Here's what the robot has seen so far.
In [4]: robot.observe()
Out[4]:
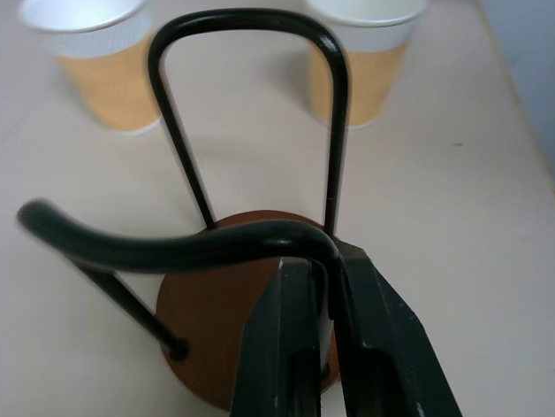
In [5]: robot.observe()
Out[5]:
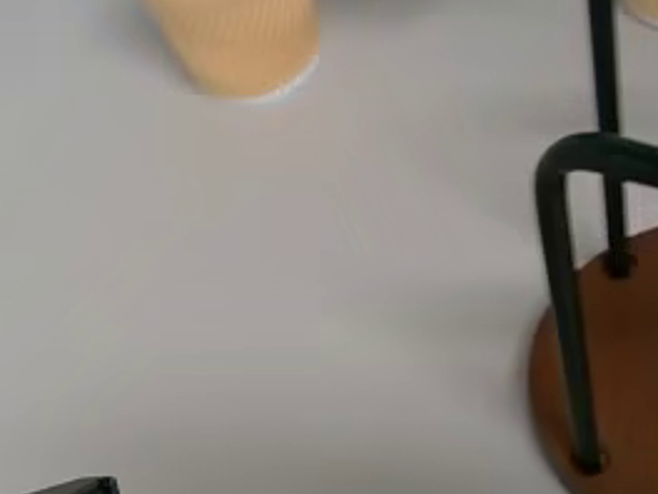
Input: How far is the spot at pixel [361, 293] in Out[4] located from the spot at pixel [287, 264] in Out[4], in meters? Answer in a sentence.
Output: They're about 0.018 m apart.
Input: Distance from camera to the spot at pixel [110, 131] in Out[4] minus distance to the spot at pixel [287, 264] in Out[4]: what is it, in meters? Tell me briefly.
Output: Approximately 0.192 m.
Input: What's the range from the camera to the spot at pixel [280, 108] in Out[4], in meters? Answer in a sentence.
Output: Its depth is about 0.277 m.
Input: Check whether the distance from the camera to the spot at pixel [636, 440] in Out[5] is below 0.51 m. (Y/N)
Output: Y
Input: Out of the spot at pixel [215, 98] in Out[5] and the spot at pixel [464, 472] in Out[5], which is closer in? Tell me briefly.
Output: Going with the spot at pixel [464, 472] in Out[5].
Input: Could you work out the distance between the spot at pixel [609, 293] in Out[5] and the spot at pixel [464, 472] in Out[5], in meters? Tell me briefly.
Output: About 0.065 m apart.
